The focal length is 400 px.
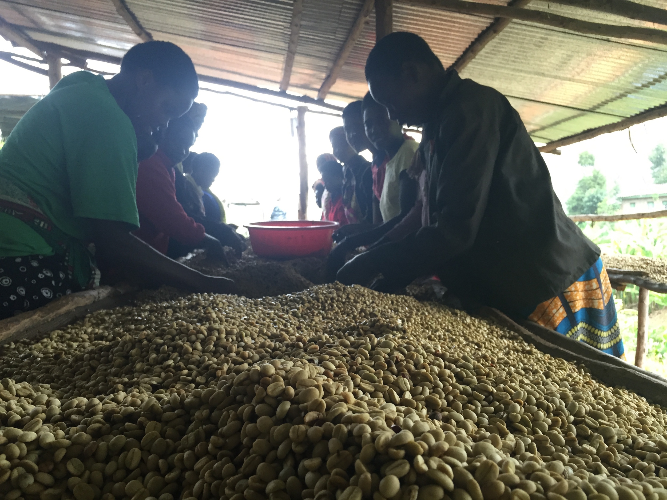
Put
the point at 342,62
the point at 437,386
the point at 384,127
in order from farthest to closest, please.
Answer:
the point at 342,62 → the point at 384,127 → the point at 437,386

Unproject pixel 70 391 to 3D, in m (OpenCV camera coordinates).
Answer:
(-0.78, 0.42, 1.18)

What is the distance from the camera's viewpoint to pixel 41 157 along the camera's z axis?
171 centimetres

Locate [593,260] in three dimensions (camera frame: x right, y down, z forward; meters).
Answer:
(1.27, 0.05, 1.96)

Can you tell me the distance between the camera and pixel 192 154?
4730 mm

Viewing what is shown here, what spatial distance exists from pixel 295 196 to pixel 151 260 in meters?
6.88

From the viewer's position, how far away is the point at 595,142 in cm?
1530

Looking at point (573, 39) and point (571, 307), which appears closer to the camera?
point (571, 307)

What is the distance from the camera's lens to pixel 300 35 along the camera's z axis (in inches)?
167

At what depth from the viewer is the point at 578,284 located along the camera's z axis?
78.0 inches

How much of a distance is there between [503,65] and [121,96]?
3723 millimetres

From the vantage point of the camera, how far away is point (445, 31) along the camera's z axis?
3736 millimetres

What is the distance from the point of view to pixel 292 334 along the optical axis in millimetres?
1476

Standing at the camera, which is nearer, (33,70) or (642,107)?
(642,107)

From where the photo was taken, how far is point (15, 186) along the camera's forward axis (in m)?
1.66

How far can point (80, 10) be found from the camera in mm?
4570

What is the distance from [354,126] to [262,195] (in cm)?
1039

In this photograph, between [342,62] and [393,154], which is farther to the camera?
[342,62]

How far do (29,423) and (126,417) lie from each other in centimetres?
20

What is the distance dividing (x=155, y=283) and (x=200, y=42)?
4.06 m

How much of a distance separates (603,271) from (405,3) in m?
2.51

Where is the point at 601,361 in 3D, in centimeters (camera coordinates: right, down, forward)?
(100, 42, 149)

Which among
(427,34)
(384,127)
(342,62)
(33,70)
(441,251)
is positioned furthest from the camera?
(33,70)
